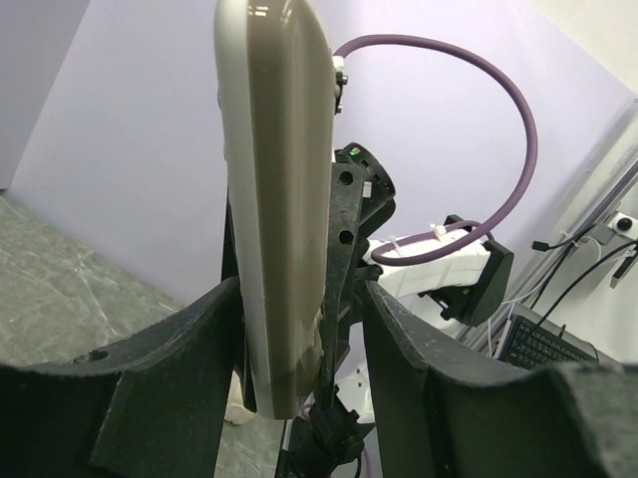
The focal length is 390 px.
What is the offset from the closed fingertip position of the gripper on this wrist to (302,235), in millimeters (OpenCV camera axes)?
(2, -19, -57)

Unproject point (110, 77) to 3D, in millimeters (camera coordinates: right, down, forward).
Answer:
(-402, -318, 748)

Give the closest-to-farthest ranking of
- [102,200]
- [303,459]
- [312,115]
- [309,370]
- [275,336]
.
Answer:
1. [312,115]
2. [275,336]
3. [309,370]
4. [303,459]
5. [102,200]

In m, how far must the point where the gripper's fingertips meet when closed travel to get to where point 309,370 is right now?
0.034

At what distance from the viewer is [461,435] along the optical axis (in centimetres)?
5.6

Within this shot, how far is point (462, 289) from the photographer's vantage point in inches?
19.10

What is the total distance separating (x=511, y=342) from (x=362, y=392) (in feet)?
1.230

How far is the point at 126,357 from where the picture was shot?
0.247 ft

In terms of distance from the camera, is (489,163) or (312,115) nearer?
(312,115)

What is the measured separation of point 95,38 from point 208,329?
848 mm

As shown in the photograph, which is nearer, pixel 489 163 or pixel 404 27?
pixel 404 27

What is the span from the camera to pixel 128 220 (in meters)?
0.816

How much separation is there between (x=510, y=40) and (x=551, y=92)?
0.120 metres

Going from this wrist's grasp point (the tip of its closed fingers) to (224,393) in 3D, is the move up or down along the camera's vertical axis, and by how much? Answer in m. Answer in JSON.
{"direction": "down", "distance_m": 0.030}

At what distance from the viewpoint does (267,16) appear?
0.064 meters

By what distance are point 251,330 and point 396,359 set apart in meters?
0.041

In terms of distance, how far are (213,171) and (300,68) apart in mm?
750

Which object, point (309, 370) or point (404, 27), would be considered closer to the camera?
point (309, 370)

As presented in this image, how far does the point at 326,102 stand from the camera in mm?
80

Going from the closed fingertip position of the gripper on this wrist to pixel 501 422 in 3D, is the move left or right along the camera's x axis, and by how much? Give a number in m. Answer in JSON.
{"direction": "right", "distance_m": 0.028}

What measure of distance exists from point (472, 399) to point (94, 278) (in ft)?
2.626

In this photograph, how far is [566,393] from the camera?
34mm

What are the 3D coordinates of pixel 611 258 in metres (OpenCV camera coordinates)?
(0.573, 0.033, 0.753)

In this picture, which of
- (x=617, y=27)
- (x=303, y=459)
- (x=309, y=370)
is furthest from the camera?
(x=617, y=27)

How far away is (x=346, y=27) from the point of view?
691mm

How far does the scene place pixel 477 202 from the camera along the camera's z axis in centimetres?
76.3

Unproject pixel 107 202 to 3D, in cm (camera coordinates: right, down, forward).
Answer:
(-44.0, -8.1, 80.9)
